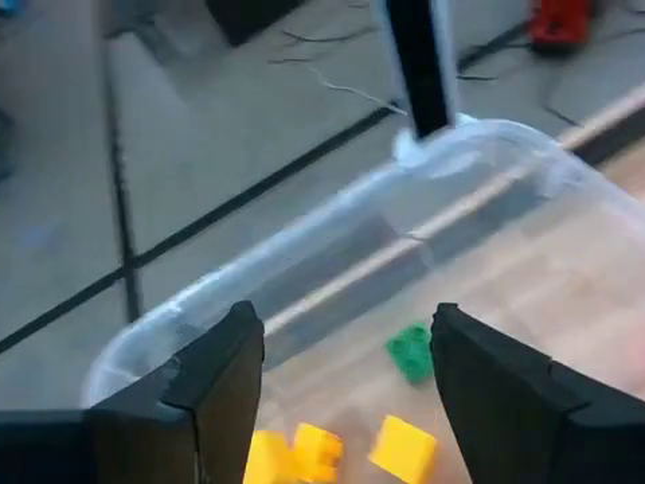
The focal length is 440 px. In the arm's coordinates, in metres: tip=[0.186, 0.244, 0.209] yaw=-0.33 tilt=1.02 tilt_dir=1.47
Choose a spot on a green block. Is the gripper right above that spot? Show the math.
Green block: at (407, 347)
Where the gripper would land: (447, 465)
Error right in the picture ≈ -0.012 m
Error up in the picture ≈ 0.076 m
Picture right, in the arm's axes = (cos(yaw), sin(yaw)) = (cos(-0.33), sin(-0.33)) = (0.946, -0.324)
Picture up, in the arm's axes = (-sin(yaw), cos(yaw)) = (0.324, 0.946)
Move = error right × picture right + error up × picture up = -0.012 × (0.946, -0.324) + 0.076 × (0.324, 0.946) = (0.013, 0.076) m
Target = tip + move = (0.186, 0.244) + (0.013, 0.076) = (0.199, 0.320) m
Length of the move = √(0.013² + 0.076²) = 0.077 m
Lined up (within 0.02 m)? 0.077 ≥ 0.02, so no
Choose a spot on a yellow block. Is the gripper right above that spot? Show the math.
Yellow block: at (319, 448)
Where the gripper would land: (447, 465)
Error right in the picture ≈ -0.078 m
Error up in the picture ≈ 0.012 m
Picture right, in the arm's axes = (cos(yaw), sin(yaw)) = (cos(-0.33), sin(-0.33)) = (0.946, -0.324)
Picture up, in the arm's axes = (-sin(yaw), cos(yaw)) = (0.324, 0.946)
Move = error right × picture right + error up × picture up = -0.078 × (0.946, -0.324) + 0.012 × (0.324, 0.946) = (-0.070, 0.037) m
Target = tip + move = (0.186, 0.244) + (-0.070, 0.037) = (0.116, 0.281) m
Length of the move = √((-0.070)² + 0.037²) = 0.079 m
Lined up (within 0.02 m)? 0.079 ≥ 0.02, so no
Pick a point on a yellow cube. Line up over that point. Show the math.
Yellow cube: at (405, 451)
Where the gripper would land: (447, 465)
Error right in the picture ≈ -0.020 m
Error up in the picture ≈ 0.005 m
Picture right, in the arm's axes = (cos(yaw), sin(yaw)) = (cos(-0.33), sin(-0.33)) = (0.946, -0.324)
Picture up, in the arm's axes = (-sin(yaw), cos(yaw)) = (0.324, 0.946)
Move = error right × picture right + error up × picture up = -0.020 × (0.946, -0.324) + 0.005 × (0.324, 0.946) = (-0.017, 0.011) m
Target = tip + move = (0.186, 0.244) + (-0.017, 0.011) = (0.169, 0.255) m
Length of the move = √((-0.017)² + 0.011²) = 0.02025 m
Lined up already (within 0.02 m)? 0.02025 ≥ 0.02, so no
